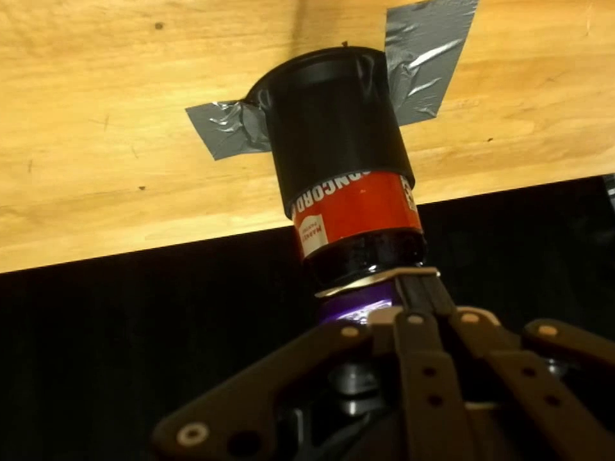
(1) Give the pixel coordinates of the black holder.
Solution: (333, 121)
